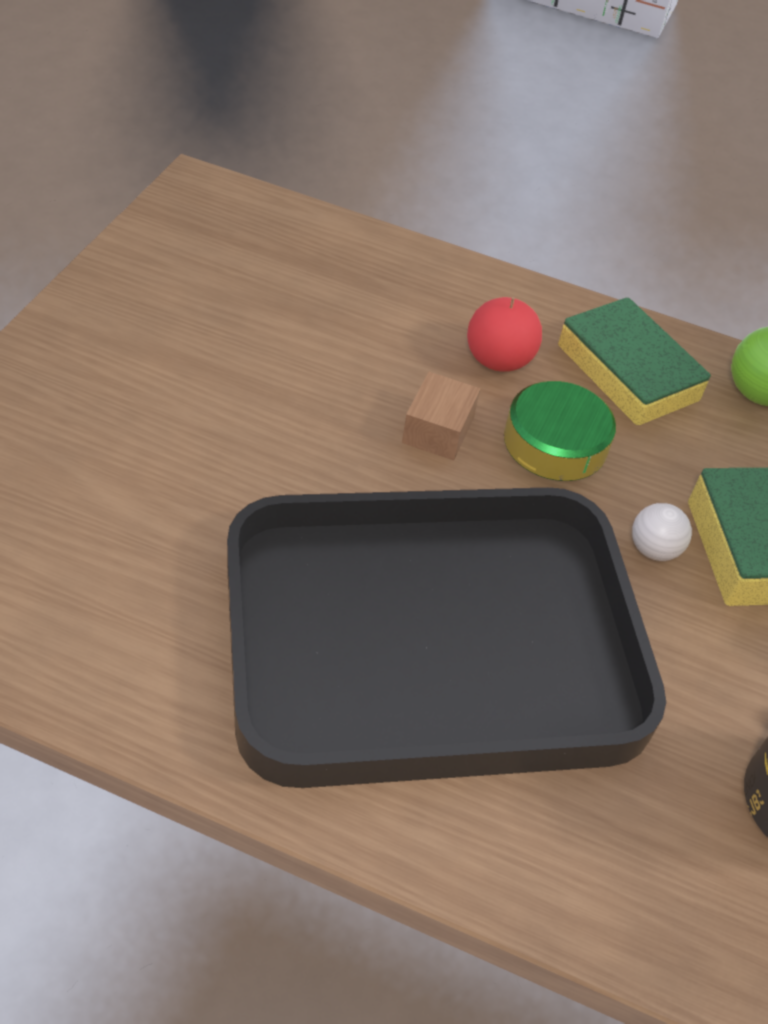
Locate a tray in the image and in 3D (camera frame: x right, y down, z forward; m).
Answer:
(434, 637), at (0.035, 0.087, 0.782)

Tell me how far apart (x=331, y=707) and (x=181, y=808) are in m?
0.114

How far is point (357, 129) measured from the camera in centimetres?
250.9

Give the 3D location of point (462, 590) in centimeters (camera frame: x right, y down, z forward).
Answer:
(5.6, 5.6, 81.0)

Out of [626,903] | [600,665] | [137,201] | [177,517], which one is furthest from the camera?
[137,201]

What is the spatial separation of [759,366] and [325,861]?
54.2cm

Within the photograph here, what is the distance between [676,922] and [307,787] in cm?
23.4

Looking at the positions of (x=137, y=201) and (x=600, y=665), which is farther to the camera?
(x=137, y=201)

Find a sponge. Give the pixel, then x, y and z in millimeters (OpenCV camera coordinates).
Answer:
(633, 360), at (209, -127, 949)

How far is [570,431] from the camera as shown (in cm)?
88.0

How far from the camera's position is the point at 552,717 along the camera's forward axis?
750 millimetres

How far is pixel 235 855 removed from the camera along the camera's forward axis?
1.413m

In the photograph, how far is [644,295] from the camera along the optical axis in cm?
222.9

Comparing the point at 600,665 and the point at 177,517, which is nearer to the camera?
the point at 600,665

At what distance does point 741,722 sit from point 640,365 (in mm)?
321

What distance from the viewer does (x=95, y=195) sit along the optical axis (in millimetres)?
2257

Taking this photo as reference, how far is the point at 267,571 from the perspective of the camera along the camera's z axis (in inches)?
31.64

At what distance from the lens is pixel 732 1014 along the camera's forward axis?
64.0cm

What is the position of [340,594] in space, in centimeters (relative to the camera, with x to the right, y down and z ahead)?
(-3.1, 5.8, 79.7)
